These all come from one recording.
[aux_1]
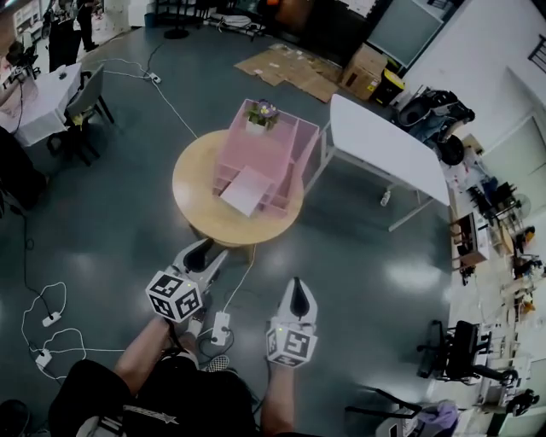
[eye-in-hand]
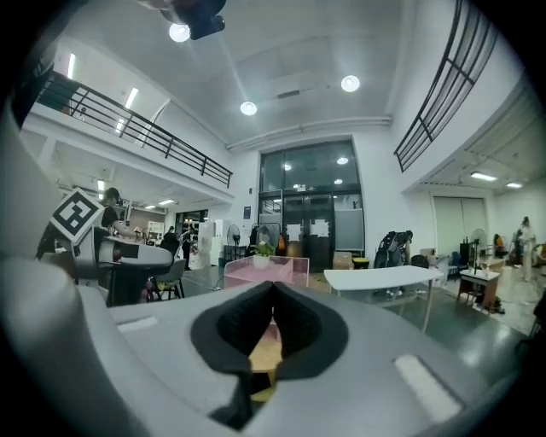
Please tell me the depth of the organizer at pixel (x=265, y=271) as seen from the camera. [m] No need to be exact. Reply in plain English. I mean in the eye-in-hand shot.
Roughly 0.6 m.
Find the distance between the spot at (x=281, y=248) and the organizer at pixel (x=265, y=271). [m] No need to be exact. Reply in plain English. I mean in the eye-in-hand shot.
Roughly 3.2 m in a straight line.
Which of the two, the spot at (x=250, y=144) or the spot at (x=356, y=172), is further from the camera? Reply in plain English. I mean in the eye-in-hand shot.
The more distant is the spot at (x=250, y=144).
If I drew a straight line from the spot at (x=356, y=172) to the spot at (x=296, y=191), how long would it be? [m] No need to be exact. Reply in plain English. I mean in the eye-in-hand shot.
2.1 m or so.
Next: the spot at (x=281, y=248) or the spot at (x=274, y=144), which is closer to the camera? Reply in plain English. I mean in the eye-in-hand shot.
The spot at (x=281, y=248).
